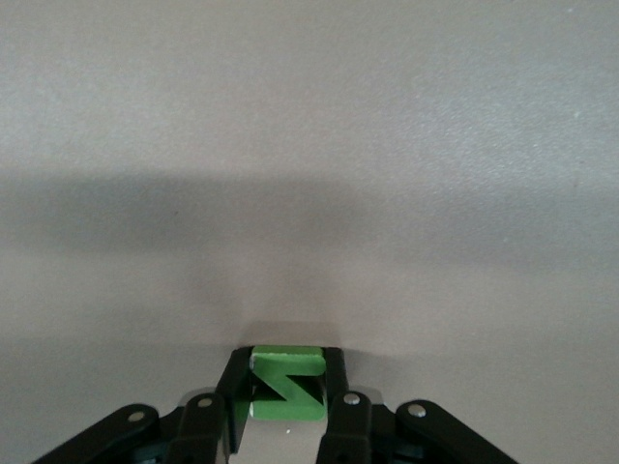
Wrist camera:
**How far off is the point at x=269, y=251 from whoever took this picture? I need it in mm.**
about 150 mm

**Let me know whether the point at x=296, y=398 is farther from the camera than 400 mm. Yes or no?**
no

**Depth comparison between the point at x=292, y=195 and the point at x=98, y=438: which is farther?**
the point at x=292, y=195

